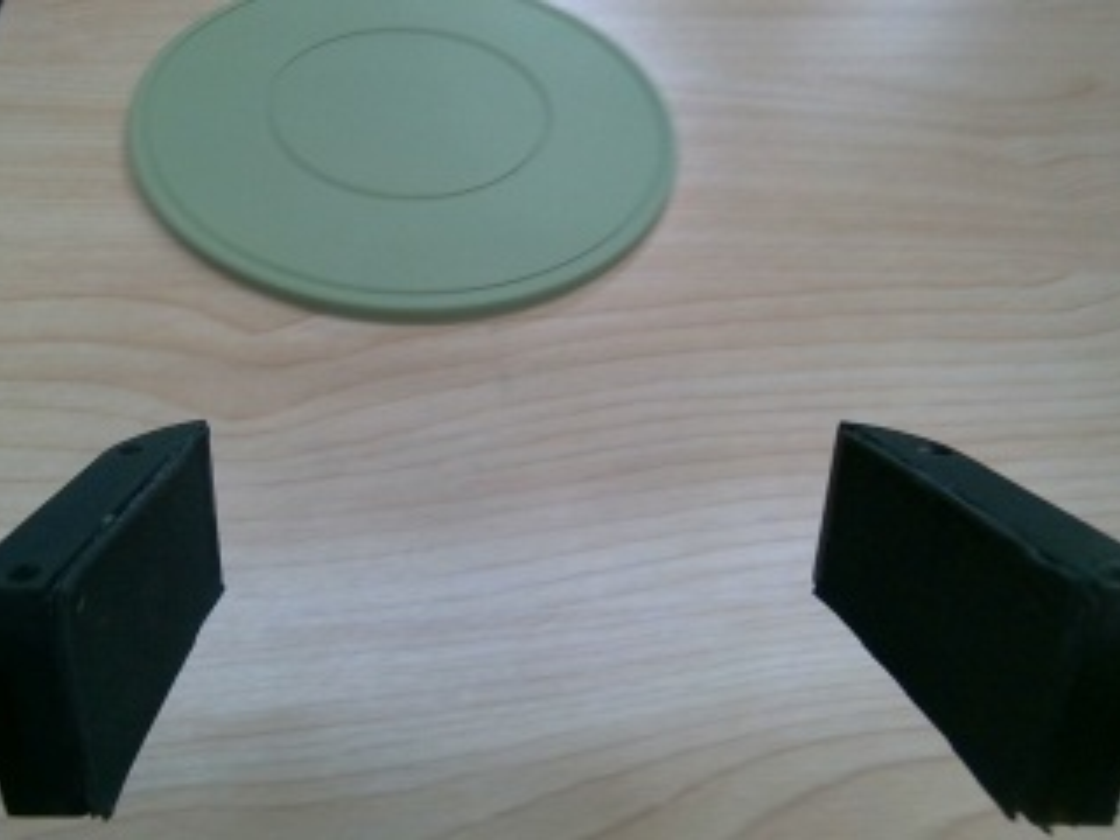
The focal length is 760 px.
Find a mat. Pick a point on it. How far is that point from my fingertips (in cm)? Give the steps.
Where the fingertips would meet: at (516, 470), depth ≈ 11.4 cm
Mat: at (400, 148), depth ≈ 21.3 cm
Forward = object depth - fingertip depth = 21.3 - 11.4 = 9.9 cm
Right of the fingertips ≈ -2.4 cm
Down from the fingertips ≈ -8.4 cm
Straight-line distance = sqrt(forward^2 + right^2 + down^2) = sqrt(9.9^2 + (-2.4)^2 + (-8.4)^2) = 13.2 cm
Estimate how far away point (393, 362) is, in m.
0.18
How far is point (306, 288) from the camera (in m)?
0.18
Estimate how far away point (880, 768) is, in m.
0.14
